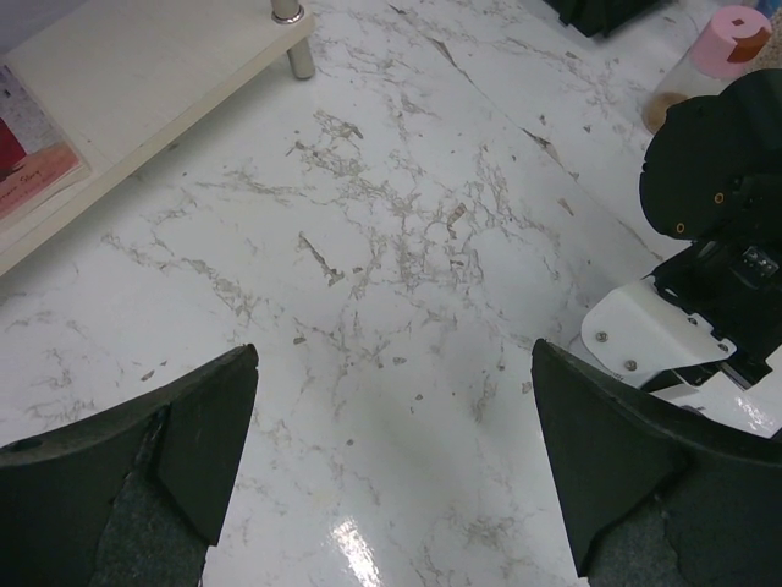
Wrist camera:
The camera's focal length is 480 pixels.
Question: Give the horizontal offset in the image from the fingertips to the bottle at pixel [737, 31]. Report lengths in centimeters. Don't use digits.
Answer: twenty-seven centimetres right

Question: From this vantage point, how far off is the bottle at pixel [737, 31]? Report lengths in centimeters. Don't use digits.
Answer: thirty-eight centimetres

